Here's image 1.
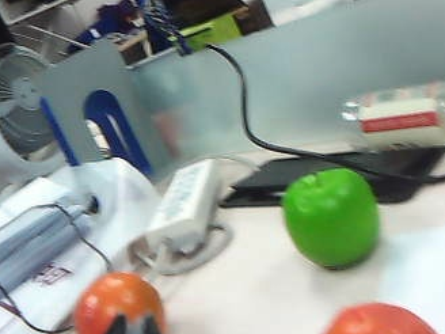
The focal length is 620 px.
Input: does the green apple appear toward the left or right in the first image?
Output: Right.
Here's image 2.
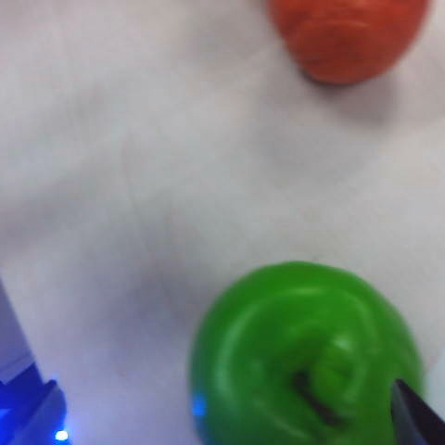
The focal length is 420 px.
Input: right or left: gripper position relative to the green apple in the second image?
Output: Left.
